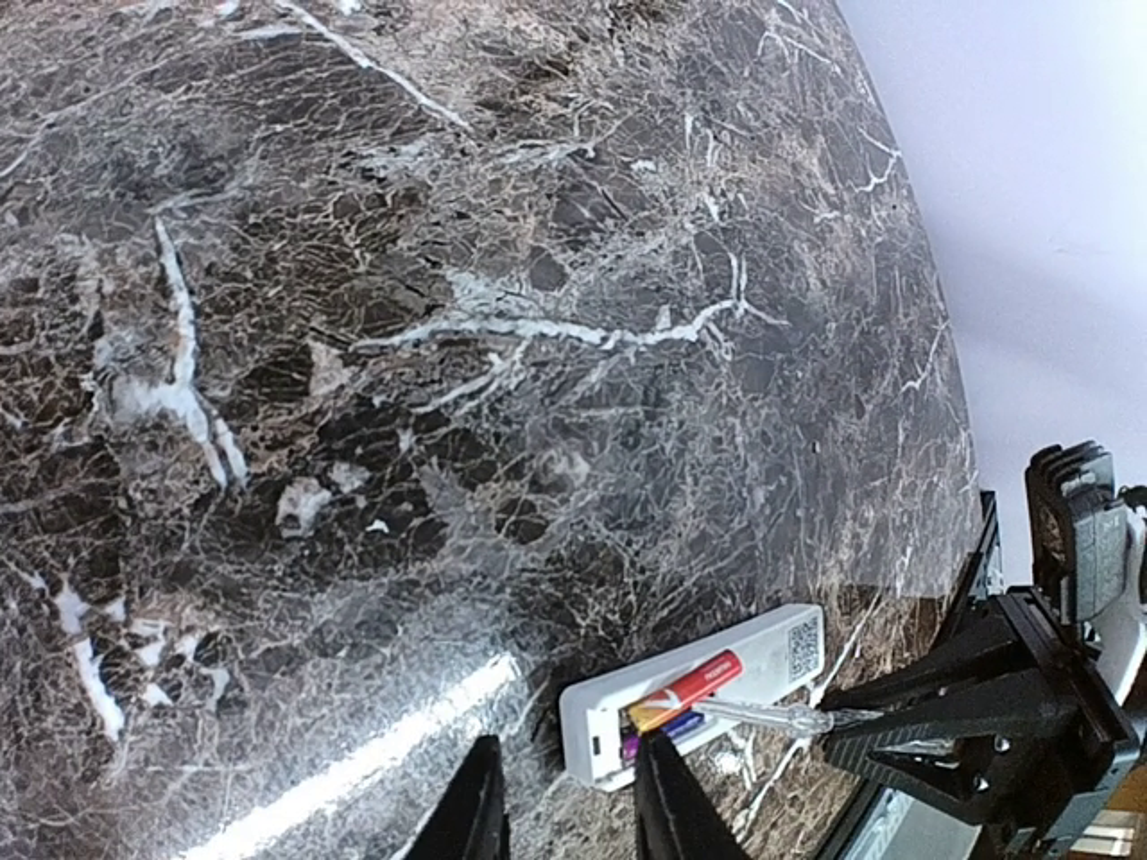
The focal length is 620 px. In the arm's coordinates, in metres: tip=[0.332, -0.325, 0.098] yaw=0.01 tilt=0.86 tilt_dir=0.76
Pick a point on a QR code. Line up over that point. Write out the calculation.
QR code: at (807, 635)
Where the gripper would land: (375, 660)
Offset right in the picture ≈ 0.190 m
Offset up in the picture ≈ -0.021 m (measured in the arm's xy plane; from this camera angle, the point appears above the landing spot)
Picture right, in the arm's axes = (cos(yaw), sin(yaw)) = (cos(0.01), sin(0.01)) = (1.000, 0.010)
Picture up, in the arm's axes = (-sin(yaw), cos(yaw)) = (-0.010, 1.000)
Move = offset right × picture right + offset up × picture up = 0.190 × (1.000, 0.010) + (-0.021) × (-0.010, 1.000) = (0.190, -0.019) m
New position = tip + move = (0.332, -0.325) + (0.190, -0.019) = (0.522, -0.344) m
Distance to move = √(0.190² + (-0.019)²) = 0.191 m
Already lined up (within 0.02 m)? 0.191 ≥ 0.02, so no
